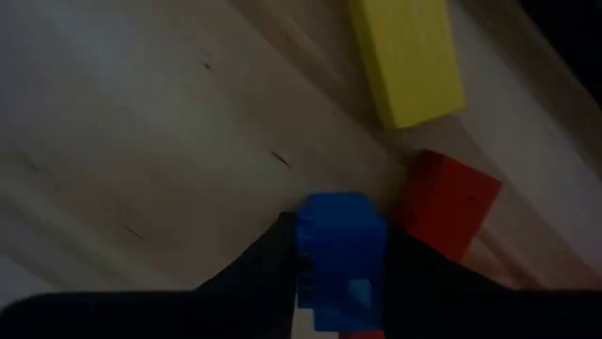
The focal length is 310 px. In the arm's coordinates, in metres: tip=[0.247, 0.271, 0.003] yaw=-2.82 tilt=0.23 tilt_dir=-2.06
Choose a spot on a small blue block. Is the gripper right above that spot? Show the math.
Small blue block: at (340, 236)
Where the gripper would land: (331, 225)
Gap right in the image: about -0.005 m (measured parallel to the ground, though from here the point appears right of the landing spot)
Gap up in the image: about 0.008 m (measured parallel to the ground, though from here the point appears below the landing spot)
Image right, in the arm's axes = (cos(yaw), sin(yaw)) = (cos(-2.82), sin(-2.82)) = (-0.949, -0.316)
Image up, in the arm's axes = (-sin(yaw), cos(yaw)) = (0.316, -0.949)
Move = gap right * image right + gap up * image up = -0.005 * (-0.949, -0.316) + 0.008 * (0.316, -0.949) = (0.007, -0.006) m
New position = tip + move = (0.247, 0.271) + (0.007, -0.006) = (0.254, 0.265) m
Length of the move = sqrt(0.007^2 + (-0.006)^2) = 0.009 m
Lined up (within 0.02 m)? 0.009 < 0.02, so yes
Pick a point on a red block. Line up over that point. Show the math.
Red block: at (451, 200)
Where the gripper would land: (331, 225)
Gap right in the image: about 0.037 m
Gap up in the image: about 0.011 m
Image right, in the arm's axes = (cos(yaw), sin(yaw)) = (cos(-2.82), sin(-2.82)) = (-0.949, -0.316)
Image up, in the arm's axes = (-sin(yaw), cos(yaw)) = (0.316, -0.949)
Move = gap right * image right + gap up * image up = 0.037 * (-0.949, -0.316) + 0.011 * (0.316, -0.949) = (-0.032, -0.022) m
New position = tip + move = (0.247, 0.271) + (-0.032, -0.022) = (0.215, 0.249) m
Length of the move = sqrt((-0.032)^2 + (-0.022)^2) = 0.039 m
Lined up already (within 0.02 m)? 0.039 >= 0.02, so no
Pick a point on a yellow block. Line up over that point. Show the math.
Yellow block: at (406, 56)
Where the gripper would land: (331, 225)
Gap right in the image: about 0.020 m
Gap up in the image: about 0.056 m
Image right, in the arm's axes = (cos(yaw), sin(yaw)) = (cos(-2.82), sin(-2.82)) = (-0.949, -0.316)
Image up, in the arm's axes = (-sin(yaw), cos(yaw)) = (0.316, -0.949)
Move = gap right * image right + gap up * image up = 0.020 * (-0.949, -0.316) + 0.056 * (0.316, -0.949) = (-0.001, -0.059) m
New position = tip + move = (0.247, 0.271) + (-0.001, -0.059) = (0.246, 0.212) m
Length of the move = sqrt((-0.001)^2 + (-0.059)^2) = 0.059 m
Lined up already (within 0.02 m)? 0.059 >= 0.02, so no
